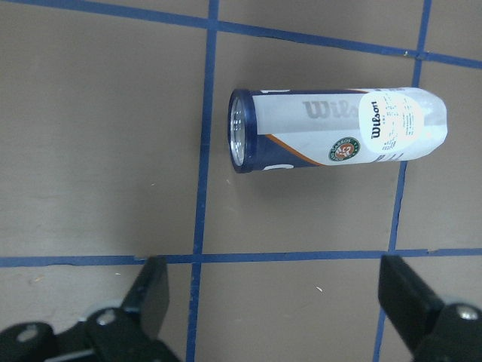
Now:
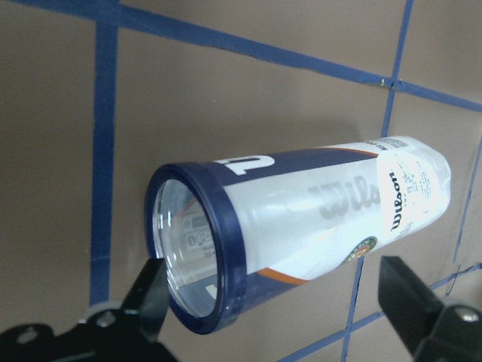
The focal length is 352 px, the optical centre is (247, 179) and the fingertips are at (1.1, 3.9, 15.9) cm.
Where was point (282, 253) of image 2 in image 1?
[279, 128]
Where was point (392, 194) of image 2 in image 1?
[370, 113]
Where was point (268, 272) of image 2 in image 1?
[271, 137]
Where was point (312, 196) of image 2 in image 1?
[304, 105]
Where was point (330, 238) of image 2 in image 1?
[313, 129]
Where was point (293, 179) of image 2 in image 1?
[295, 97]
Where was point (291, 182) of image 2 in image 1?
[293, 98]
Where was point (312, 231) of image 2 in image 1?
[300, 122]
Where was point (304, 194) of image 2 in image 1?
[299, 104]
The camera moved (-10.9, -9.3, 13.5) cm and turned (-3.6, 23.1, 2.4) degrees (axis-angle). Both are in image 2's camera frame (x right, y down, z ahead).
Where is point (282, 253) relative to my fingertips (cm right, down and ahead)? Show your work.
In image 1: (279, 128)
Lens distortion: small
With the camera's turn undone = (279, 128) rotated by (3.6, -23.1, -2.4) degrees = (130, 104)
Disparity in x = 130 − 282 = -152 px
Pixels from centre = 130 − 247 = -117 px
Depth = (focal length × move right − pixels from centre × move ahead) ÷ disparity = (352 × (-10.9) − (-117) × 13.5) ÷ (-152) = (-3836.8 − (-1579.5)) ÷ (-152) = -2257.3 ÷ (-152) = 14.9 cm
Right of the camera = (x − centre x) × depth ÷ focal length = (282 − 247) × 14.9 ÷ 352 = 1.5 cm
Down from the camera = (y − centre y) × depth ÷ focal length = (253 − 179) × 14.9 ÷ 352 = 3.1 cm
From the fingertips = (right, down, depth) − fingertips = (1.5, 3.1, 14.9) − (1.1, 3.9, 15.9) = (0.4, -0.8, -1.0) cm
Is that point where the fingertips would close? yes
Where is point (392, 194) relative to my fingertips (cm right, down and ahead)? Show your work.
In image 1: (370, 113)
Lens distortion: small
With the camera's turn undone = (370, 113) rotated by (3.6, -23.1, -2.4) degrees = (221, 92)
Disparity in x = 221 − 392 = -171 px
Pixels from centre = 221 − 247 = -26 px
Depth = (focal length × move right − pixels from centre × move ahead) ÷ disparity = (352 × (-10.9) − (-26) × 13.5) ÷ (-171) = (-3836.8 − (-351)) ÷ (-171) = -3485.8 ÷ (-171) = 20.4 cm
Right of the camera = (x − centre x) × depth ÷ focal length = (392 − 247) × 20.4 ÷ 352 = 8.4 cm
Down from the camera = (y − centre y) × depth ÷ focal length = (194 − 179) × 20.4 ÷ 352 = 0.9 cm
From the fingertips = (right, down, depth) − fingertips = (8.4, 0.9, 20.4) − (1.1, 3.9, 15.9) = (7.3, -3.0, 4.5) cm
Is that point where the fingertips would close? no
